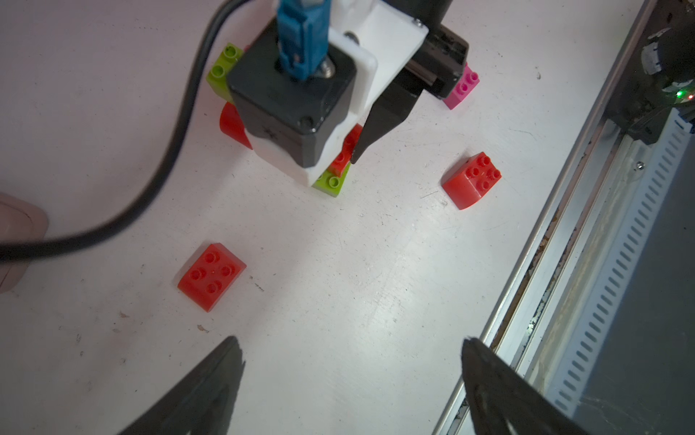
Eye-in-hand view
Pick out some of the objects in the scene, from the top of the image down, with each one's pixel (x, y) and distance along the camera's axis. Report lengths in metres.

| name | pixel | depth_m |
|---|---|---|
| red toy brick | [231, 124] | 0.213 |
| red toy brick | [475, 178] | 0.240 |
| red toy brick | [210, 276] | 0.198 |

